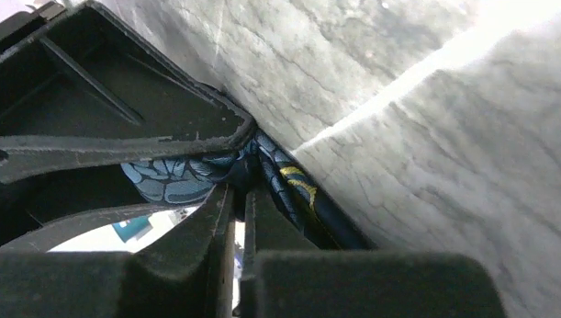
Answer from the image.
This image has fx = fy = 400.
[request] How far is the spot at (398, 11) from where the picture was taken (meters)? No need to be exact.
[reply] 0.05 meters
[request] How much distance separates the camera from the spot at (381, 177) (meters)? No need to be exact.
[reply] 0.09 meters
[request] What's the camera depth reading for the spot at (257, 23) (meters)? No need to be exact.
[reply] 0.09 meters
